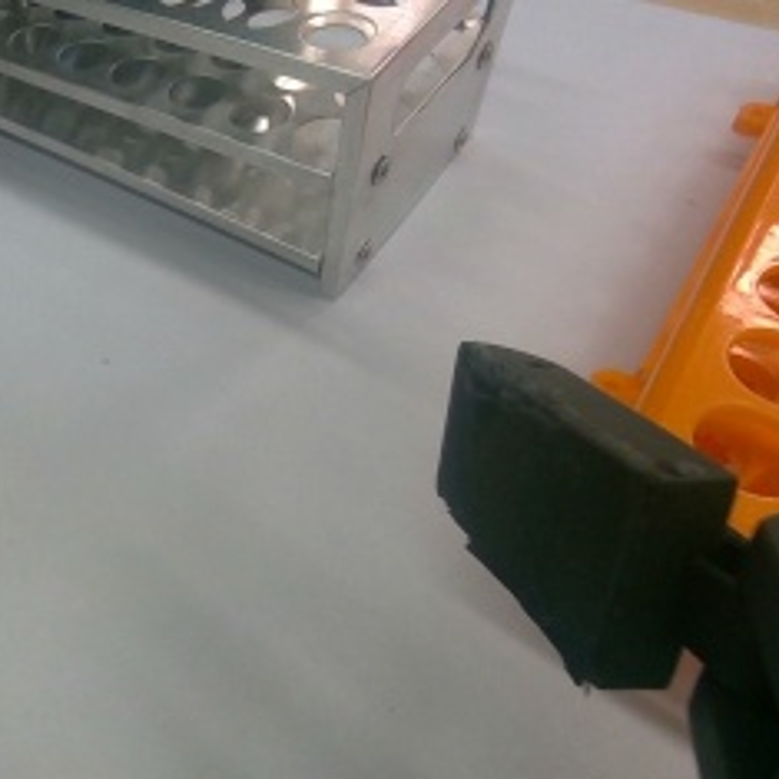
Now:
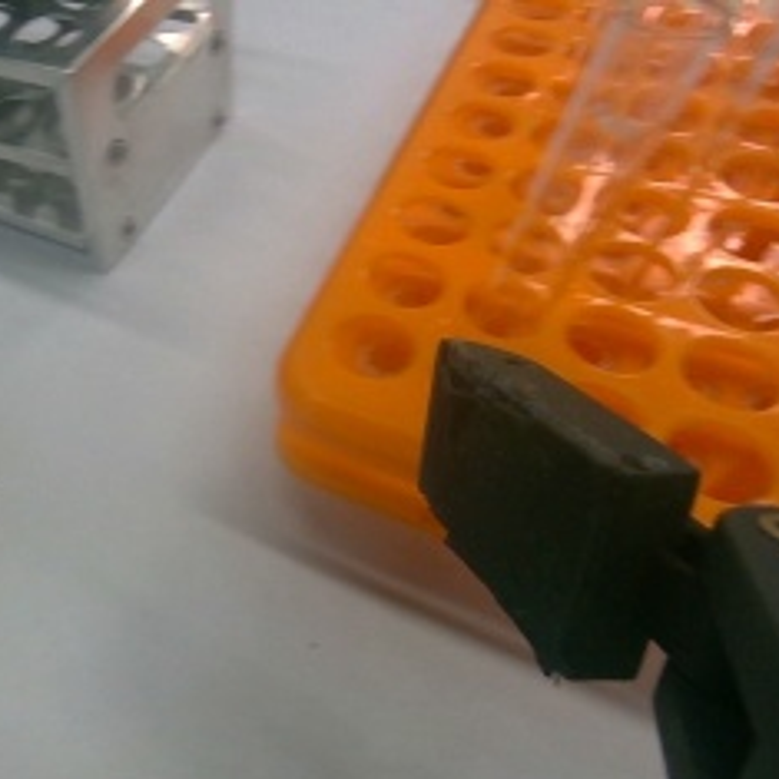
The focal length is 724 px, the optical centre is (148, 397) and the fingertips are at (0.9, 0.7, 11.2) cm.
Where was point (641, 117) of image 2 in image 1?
out of view
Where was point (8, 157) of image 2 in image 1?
[254, 162]
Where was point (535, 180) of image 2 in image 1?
out of view
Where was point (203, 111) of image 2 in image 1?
[453, 129]
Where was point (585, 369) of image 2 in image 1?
out of view
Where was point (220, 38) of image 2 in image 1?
[487, 50]
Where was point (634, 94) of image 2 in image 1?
out of view
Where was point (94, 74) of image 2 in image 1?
[386, 82]
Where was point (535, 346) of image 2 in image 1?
out of view
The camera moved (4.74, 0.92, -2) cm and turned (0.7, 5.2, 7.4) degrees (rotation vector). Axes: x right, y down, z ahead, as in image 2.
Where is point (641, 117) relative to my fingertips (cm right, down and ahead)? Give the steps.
In image 1: out of view, so can't triangulate
Depth ≈ 19.4 cm
Right of the camera ≈ 13.4 cm
Down from the camera ≈ -7.6 cm
Offset = (right, down, depth) − fingertips = (13.4, -7.6, 19.4) − (0.9, 0.7, 11.2) = (12.5, -8.3, 8.2) cm
Would the fingertips close on that exact spot? no
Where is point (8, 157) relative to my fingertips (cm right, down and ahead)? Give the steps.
In image 1: (254, 162)
Lens distortion: small
Corrected for the turn = (254, 162) rotated by (-0.7, -5.2, -7.4) degrees = (157, 166)
Disparity in x = 157 − 8 = 149 px
Pixels from centre = 157 − 148 = 9 px
Depth = (focal length × move right − pixels from centre × move ahead) / disparity = (724 × 4.74 − 9 × (-2)) / 149 = (3431.76 − (-18)) / 149 = 3449.76 / 149 = 23.2 cm
Right of the camera = (x − centre x) × depth / focal length = (8 − 148) × 23.2 / 724 = -4.5 cm
Down from the camera = (y − centre y) × depth / focal length = (157 − 397) × 23.2 / 724 = -7.7 cm
Offset = (right, down, depth) − fingertips = (-4.5, -7.7, 23.2) − (0.9, 0.7, 11.2) = (-5.4, -8.4, 12.0) cm
Would the fingertips close on that exact spot? no
